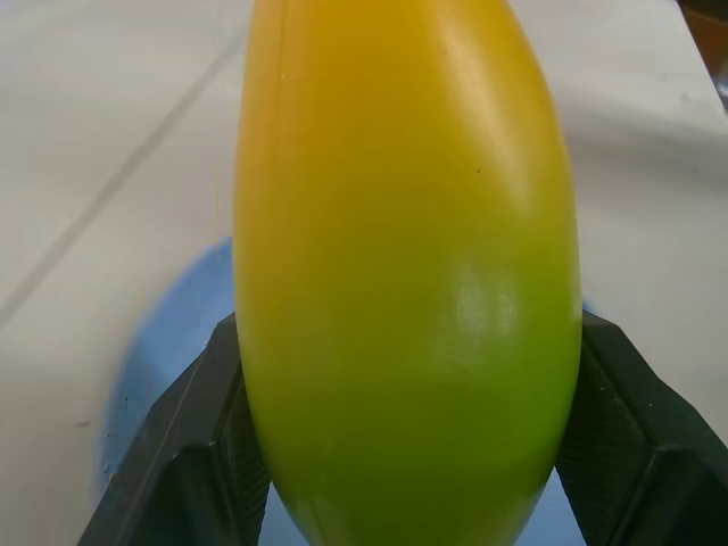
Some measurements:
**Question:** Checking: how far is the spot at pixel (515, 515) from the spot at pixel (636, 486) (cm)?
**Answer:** 1.7cm

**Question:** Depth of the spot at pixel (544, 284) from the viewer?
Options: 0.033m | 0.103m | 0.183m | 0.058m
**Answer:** 0.058m

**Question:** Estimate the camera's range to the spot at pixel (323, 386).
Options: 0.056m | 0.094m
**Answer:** 0.056m

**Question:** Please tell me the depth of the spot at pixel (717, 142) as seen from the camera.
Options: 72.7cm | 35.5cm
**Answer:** 35.5cm

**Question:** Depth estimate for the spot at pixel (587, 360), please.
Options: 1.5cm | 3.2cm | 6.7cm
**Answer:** 6.7cm

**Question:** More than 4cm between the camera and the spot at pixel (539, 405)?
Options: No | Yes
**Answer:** Yes

